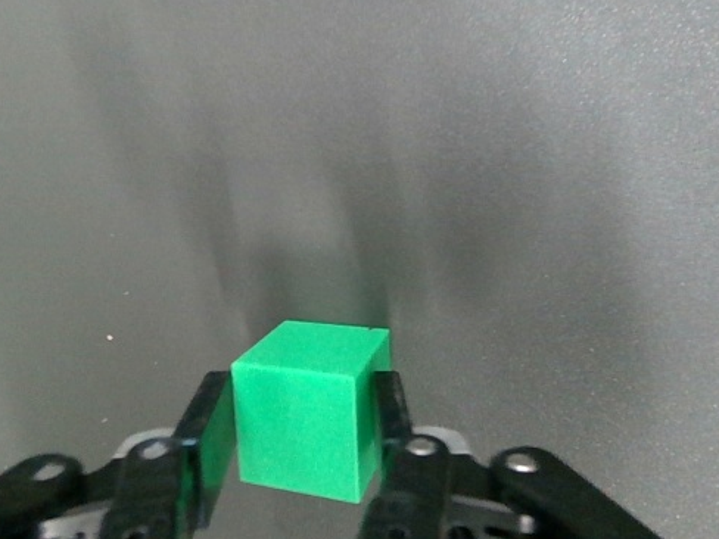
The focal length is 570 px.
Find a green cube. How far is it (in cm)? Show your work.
Pixel: (305, 410)
Edges: (295, 492), (316, 323)
Span in pixels = sqrt((316 - 295)^2 + (492 - 323)^2) = 170 px
Real span: about 4.7 cm
Depth = focal length * real span / span in pixels = 570 * 4.7 / 170 = 15.8 cm
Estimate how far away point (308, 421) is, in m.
0.14
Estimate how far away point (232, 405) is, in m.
0.15
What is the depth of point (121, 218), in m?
0.20
